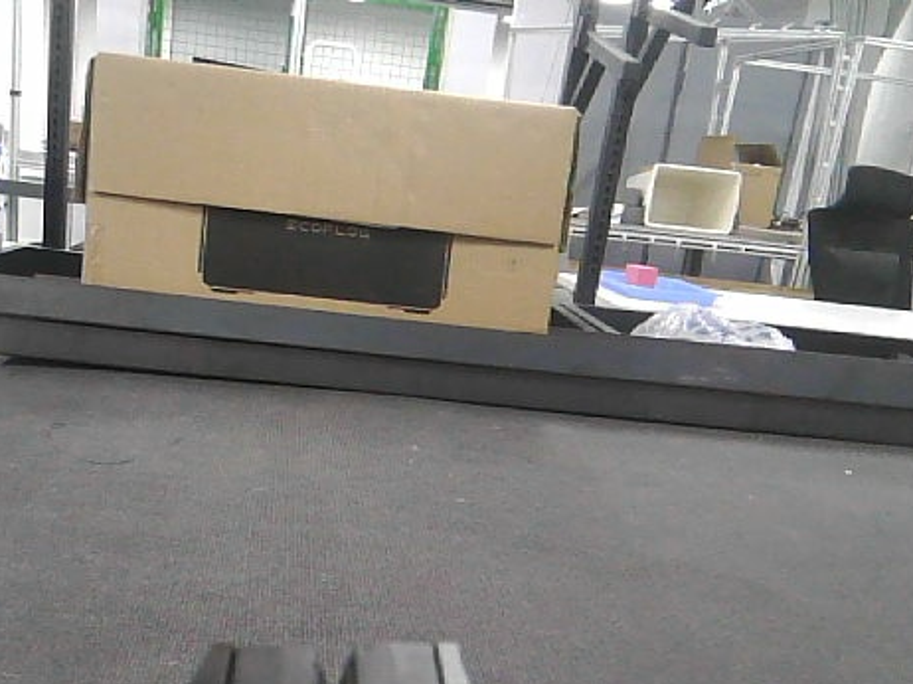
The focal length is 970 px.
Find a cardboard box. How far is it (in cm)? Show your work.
Pixel: (255, 186)
Edge pixels: (87, 167), (566, 221)
Apparent size = √((566 - 87)² + (221 - 167)²) = 482 px
Real size ≈ 45.5 cm
Distance from the camera = focal length × real size / apparent size = 970 × 45.5 / 482 = 91.6 cm
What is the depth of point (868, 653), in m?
0.53
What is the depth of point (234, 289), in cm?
93.7
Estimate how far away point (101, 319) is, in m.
0.91
